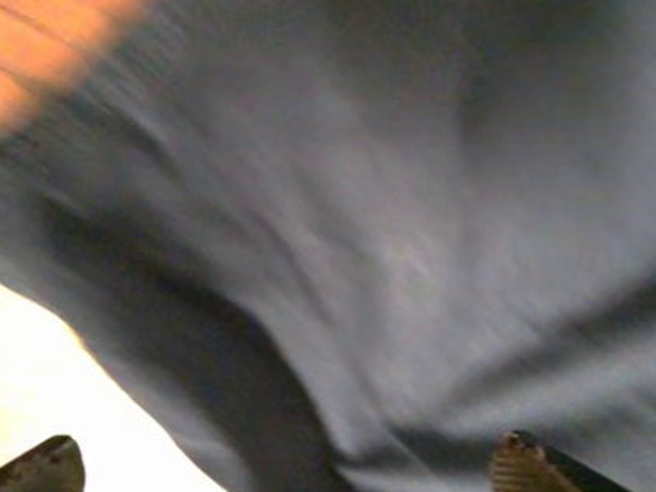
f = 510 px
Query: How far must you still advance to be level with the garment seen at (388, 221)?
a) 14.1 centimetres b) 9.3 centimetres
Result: b)
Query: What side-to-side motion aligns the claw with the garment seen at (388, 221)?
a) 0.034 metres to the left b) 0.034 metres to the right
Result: b)
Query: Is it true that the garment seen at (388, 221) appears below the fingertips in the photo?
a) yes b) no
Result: b)
